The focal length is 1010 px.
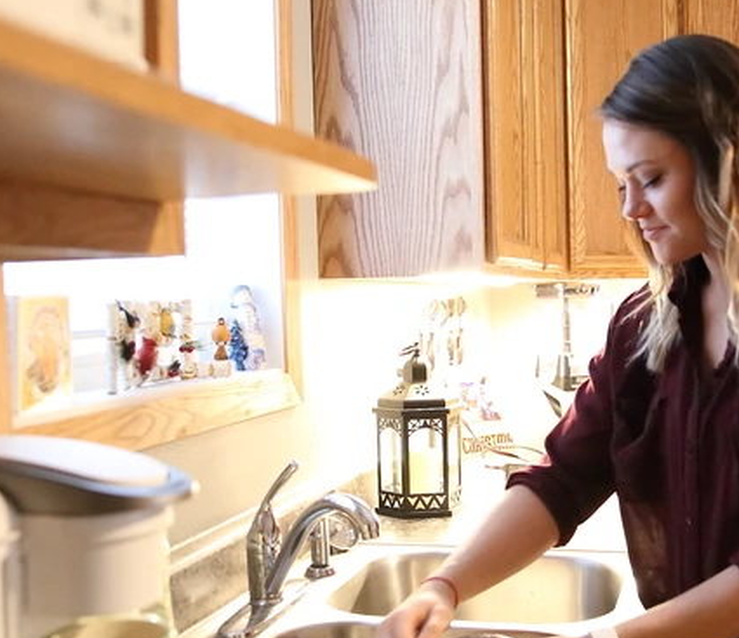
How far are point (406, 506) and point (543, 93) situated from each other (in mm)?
1113

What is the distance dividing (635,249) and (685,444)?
0.32 m

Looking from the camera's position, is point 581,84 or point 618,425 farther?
point 581,84

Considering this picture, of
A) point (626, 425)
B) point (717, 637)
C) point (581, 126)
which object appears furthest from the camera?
point (581, 126)

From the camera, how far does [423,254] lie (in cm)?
187

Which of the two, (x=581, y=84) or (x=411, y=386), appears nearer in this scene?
(x=411, y=386)

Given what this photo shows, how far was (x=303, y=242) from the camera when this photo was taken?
1.82 metres

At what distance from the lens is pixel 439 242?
187cm

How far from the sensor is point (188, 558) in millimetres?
1372

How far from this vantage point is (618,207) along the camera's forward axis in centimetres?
283

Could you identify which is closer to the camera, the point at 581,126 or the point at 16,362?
the point at 16,362

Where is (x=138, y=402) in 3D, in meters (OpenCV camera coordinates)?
(-0.29, 0.11, 1.30)

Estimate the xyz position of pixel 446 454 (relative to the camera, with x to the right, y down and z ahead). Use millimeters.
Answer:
(155, 274, 2014)

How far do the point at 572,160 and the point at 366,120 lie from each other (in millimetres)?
1065

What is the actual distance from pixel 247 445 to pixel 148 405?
32 cm

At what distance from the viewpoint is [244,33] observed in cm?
175

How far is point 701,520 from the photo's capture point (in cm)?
118

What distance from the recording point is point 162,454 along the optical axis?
1358 millimetres

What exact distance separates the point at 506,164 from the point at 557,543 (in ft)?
2.83

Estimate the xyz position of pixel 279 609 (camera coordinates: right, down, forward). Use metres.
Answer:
(-0.13, 0.41, 1.41)

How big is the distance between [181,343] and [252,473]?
0.25 meters

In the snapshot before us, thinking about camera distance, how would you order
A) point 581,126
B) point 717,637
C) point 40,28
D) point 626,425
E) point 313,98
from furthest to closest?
point 581,126 → point 313,98 → point 626,425 → point 717,637 → point 40,28

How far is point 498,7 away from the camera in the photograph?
6.35 feet
